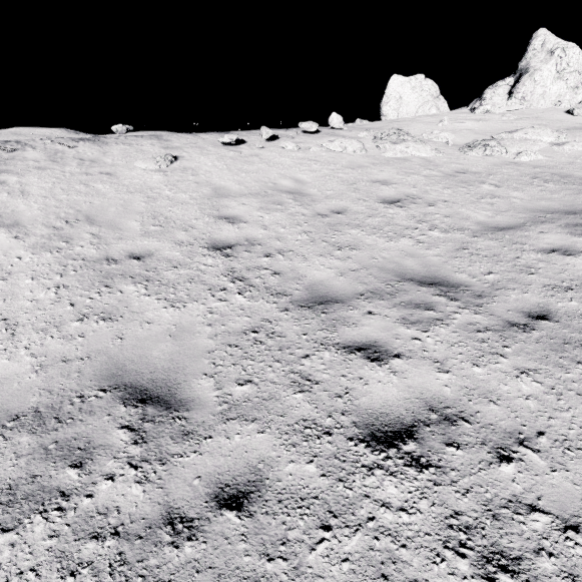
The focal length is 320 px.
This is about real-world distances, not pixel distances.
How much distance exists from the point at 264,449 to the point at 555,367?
306 centimetres

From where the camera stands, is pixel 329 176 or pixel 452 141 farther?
pixel 452 141

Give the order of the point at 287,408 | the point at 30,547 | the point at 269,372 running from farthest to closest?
the point at 269,372, the point at 287,408, the point at 30,547

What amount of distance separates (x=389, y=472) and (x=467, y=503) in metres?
0.54

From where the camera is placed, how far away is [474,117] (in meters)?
13.0

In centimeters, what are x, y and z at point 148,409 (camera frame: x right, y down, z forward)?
(-135, 112, 298)

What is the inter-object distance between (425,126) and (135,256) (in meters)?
12.3

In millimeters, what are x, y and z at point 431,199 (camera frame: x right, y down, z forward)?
(3227, -2088, 7498)

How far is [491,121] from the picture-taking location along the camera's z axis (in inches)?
485

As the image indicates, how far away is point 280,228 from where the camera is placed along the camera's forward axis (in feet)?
20.8

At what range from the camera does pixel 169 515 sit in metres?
2.19

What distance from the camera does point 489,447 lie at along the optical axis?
8.53ft

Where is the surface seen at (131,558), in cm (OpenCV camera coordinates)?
(-101, 170, 197)

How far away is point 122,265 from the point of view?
16.5 feet

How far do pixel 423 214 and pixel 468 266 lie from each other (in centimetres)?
210

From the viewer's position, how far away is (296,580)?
1.89 metres

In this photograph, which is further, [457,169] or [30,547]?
[457,169]

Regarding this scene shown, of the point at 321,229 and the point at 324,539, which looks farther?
the point at 321,229

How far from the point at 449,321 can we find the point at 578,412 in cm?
150

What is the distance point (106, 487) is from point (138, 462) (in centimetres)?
26

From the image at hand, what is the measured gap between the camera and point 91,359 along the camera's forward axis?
141 inches

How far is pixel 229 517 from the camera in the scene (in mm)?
2187

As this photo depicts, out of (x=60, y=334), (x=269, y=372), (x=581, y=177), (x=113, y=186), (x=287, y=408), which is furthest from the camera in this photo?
(x=581, y=177)
